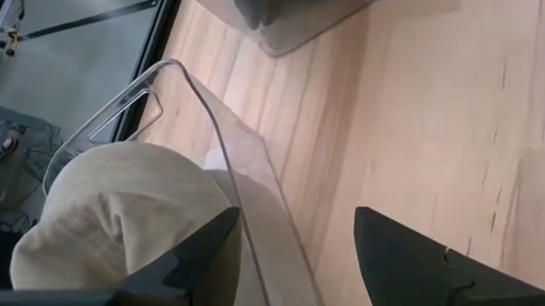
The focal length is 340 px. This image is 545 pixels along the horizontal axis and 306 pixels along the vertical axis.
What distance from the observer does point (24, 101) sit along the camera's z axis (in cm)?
286.8

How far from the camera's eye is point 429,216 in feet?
0.722

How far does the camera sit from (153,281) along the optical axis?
0.202ft

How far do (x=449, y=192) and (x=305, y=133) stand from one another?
119mm

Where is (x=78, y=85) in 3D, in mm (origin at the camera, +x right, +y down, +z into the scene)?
(-1384, -485, 2442)

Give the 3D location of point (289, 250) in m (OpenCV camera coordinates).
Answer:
(0.013, 0.071, 0.246)

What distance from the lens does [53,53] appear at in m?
2.864

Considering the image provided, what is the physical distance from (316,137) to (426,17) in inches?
4.91

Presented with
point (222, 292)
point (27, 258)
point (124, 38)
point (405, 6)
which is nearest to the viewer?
point (222, 292)

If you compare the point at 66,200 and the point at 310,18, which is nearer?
the point at 66,200

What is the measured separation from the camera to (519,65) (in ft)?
0.731

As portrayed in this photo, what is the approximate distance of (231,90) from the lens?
0.358 metres

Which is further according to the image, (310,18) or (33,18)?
(33,18)

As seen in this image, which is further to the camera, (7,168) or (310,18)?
(7,168)

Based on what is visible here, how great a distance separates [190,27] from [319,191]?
291 millimetres

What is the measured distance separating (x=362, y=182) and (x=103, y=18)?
287.4 centimetres

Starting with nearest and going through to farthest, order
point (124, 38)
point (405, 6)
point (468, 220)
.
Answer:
1. point (468, 220)
2. point (405, 6)
3. point (124, 38)

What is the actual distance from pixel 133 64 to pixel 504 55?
222.6 cm

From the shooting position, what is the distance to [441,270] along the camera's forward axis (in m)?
0.064

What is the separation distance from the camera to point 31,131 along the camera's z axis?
8.133 ft

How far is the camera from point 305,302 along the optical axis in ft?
0.717

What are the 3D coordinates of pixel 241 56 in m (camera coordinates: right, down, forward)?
(-0.033, -0.102, 0.367)

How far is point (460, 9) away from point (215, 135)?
0.234 meters
